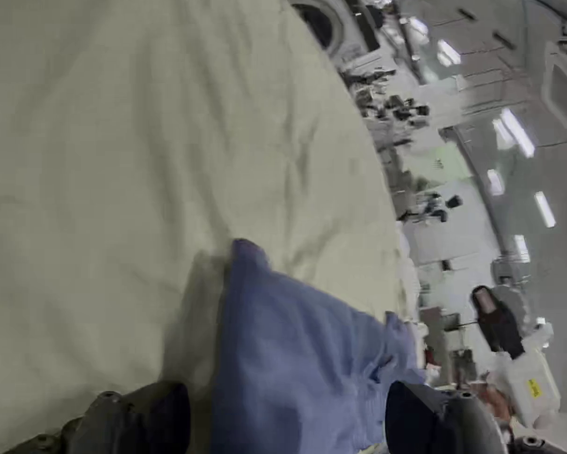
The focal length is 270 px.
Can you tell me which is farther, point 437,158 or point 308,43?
point 437,158

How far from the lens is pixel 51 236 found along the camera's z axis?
0.214 feet

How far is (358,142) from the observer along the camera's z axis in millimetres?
682

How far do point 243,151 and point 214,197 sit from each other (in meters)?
0.051

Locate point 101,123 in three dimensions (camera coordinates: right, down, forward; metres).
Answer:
(-0.073, -0.045, 0.089)

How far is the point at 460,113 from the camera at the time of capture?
5.710m

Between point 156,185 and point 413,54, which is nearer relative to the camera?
point 156,185

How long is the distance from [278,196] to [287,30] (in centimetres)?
37.4

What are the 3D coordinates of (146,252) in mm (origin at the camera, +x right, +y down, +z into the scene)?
(-55, 9, 98)

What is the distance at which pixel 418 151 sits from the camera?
17.125ft

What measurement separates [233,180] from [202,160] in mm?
27

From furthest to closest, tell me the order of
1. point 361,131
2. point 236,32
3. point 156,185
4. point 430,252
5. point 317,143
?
point 430,252 → point 361,131 → point 317,143 → point 236,32 → point 156,185

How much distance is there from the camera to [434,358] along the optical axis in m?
2.839

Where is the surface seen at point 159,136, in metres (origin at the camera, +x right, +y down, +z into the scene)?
(-0.058, -0.044, 0.114)

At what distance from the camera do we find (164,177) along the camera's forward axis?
0.369 ft

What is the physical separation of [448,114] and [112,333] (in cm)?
782.4

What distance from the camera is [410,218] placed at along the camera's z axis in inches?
163.89

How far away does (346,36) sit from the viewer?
1.215 m

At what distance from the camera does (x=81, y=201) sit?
0.077m

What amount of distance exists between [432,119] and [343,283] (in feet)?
24.560

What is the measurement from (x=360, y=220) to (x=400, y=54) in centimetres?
798.7

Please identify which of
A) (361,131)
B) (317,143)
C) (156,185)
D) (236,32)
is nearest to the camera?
(156,185)

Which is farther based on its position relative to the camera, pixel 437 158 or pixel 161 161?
pixel 437 158
